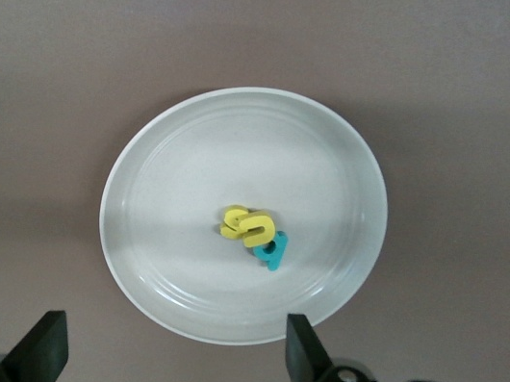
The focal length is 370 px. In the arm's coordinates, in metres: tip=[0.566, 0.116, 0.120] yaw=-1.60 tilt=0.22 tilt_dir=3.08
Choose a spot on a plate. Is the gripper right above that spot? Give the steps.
Plate: at (174, 175)
Where the gripper would land: (189, 213)
Gap right in the picture ≈ -0.009 m
Gap up in the picture ≈ 0.030 m
Picture right, in the arm's axes = (cos(yaw), sin(yaw)) = (cos(-1.60), sin(-1.60)) = (-0.029, -1.000)
Picture up, in the arm's axes = (-sin(yaw), cos(yaw)) = (1.000, -0.029)
Move = gap right · picture right + gap up · picture up = -0.009 · (-0.029, -1.000) + 0.030 · (1.000, -0.029) = (0.030, 0.008) m
New position = tip + move = (0.566, 0.116) + (0.030, 0.008) = (0.596, 0.124) m
Length of the move = √(0.030² + 0.008²) = 0.031 m
Lined up (within 0.02 m)? 0.031 ≥ 0.02, so no
